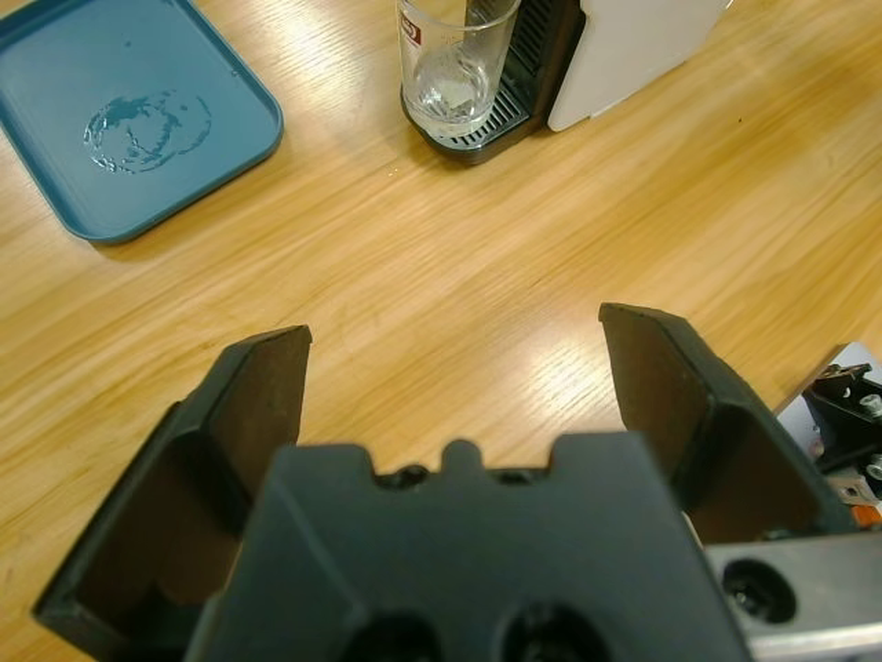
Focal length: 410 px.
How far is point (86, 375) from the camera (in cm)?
26.1
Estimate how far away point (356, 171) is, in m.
0.311
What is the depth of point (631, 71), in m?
0.316
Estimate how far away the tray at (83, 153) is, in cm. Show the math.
Actual span: about 17.2 cm
Opposite edges: (20, 157), (221, 37)
Apparent span = sqrt((221 - 20)^2 + (157 - 37)^2) = 234 px
Distance from the camera = focal length * actual span / apparent span = 410 * 17.2 / 234 = 30.1 cm
